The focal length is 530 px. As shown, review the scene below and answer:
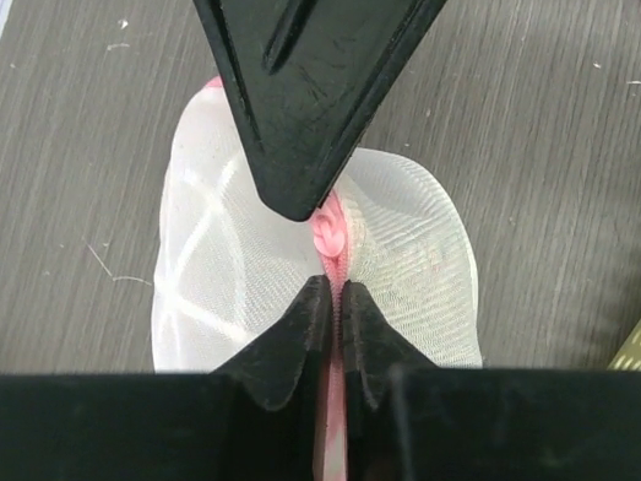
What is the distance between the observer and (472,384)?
3.4 centimetres

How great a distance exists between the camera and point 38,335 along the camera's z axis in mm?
362

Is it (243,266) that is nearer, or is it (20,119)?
(243,266)

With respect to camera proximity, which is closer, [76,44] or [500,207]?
[500,207]

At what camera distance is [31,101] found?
38.7cm

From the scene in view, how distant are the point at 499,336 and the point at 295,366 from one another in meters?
0.213

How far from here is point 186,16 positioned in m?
0.353

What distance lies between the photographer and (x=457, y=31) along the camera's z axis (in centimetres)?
29.5

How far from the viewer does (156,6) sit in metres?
0.362

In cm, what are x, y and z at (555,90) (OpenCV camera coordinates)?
(12.6, -8.1, 27.6)

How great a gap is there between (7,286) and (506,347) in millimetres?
331

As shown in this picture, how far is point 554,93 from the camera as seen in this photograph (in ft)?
0.905

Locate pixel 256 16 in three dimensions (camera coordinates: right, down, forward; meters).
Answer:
(-0.013, -0.045, 0.107)

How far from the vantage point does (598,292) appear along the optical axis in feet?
0.853

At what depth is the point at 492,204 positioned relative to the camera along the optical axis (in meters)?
0.280

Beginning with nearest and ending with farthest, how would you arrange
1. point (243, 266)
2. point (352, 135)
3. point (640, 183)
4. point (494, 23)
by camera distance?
point (352, 135) → point (243, 266) → point (640, 183) → point (494, 23)

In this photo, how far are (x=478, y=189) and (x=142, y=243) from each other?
211mm

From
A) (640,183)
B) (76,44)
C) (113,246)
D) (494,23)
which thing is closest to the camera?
(640,183)

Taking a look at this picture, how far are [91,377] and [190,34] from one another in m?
0.355

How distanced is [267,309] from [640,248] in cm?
19.8

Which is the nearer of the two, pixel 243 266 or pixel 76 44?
pixel 243 266

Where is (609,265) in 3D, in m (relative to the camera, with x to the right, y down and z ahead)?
(0.146, 0.013, 0.260)

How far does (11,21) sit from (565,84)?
0.393 meters
